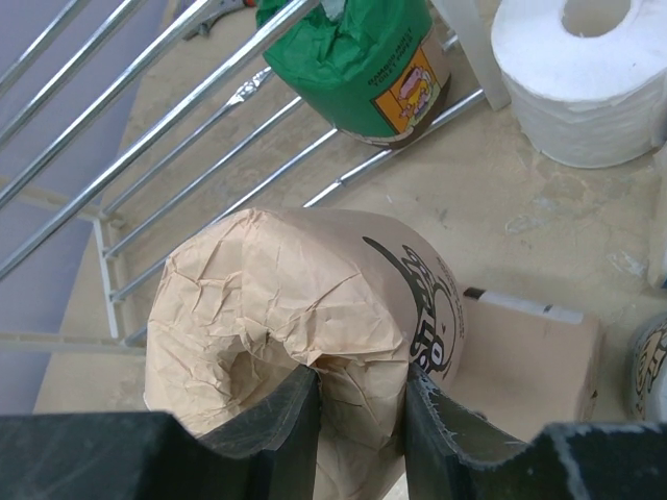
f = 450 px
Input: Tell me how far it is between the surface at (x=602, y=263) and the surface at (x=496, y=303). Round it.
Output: 11 cm.
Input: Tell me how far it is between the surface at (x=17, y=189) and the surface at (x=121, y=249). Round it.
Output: 21 cm.
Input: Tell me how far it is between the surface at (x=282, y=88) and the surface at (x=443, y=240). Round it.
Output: 26 cm.
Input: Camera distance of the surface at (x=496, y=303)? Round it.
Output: 25 cm.
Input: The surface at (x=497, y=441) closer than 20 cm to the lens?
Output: Yes.
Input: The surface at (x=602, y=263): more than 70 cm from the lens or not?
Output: No.
